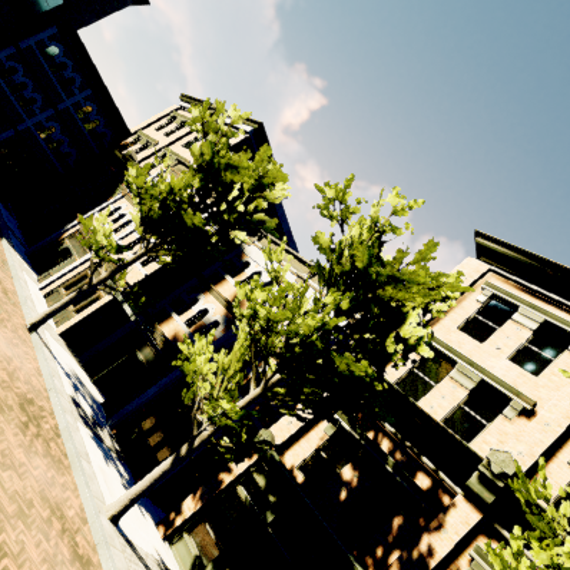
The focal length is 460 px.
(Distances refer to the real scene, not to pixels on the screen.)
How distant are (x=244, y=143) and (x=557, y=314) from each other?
18794 mm

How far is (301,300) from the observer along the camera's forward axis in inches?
513

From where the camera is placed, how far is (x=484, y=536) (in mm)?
11684

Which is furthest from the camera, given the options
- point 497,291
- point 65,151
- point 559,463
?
point 65,151

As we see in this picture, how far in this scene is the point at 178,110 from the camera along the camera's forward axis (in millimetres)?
33852

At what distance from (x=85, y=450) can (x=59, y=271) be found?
1227cm

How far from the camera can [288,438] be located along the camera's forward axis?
14.6m

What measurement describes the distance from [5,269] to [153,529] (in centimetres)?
1116

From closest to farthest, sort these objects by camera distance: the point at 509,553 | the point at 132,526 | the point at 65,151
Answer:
the point at 509,553, the point at 132,526, the point at 65,151

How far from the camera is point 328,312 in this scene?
11.0 m

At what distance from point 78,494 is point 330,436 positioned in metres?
7.39

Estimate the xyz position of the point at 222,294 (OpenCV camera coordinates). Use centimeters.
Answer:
(-268, 36, 1940)

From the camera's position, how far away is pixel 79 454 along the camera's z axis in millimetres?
11252

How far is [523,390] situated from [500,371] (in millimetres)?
802

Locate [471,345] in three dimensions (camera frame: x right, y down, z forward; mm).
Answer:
(5983, 1922, 15258)

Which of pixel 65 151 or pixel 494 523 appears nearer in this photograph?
pixel 494 523

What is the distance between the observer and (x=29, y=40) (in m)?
26.2

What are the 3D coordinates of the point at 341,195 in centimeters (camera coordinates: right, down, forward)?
(144, -234, 1189)

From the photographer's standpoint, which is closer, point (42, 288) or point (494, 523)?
point (494, 523)

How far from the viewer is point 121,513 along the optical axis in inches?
413

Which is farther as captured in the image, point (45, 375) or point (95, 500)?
point (45, 375)

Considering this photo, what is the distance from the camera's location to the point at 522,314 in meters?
15.5

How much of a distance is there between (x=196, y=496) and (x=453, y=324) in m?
9.95
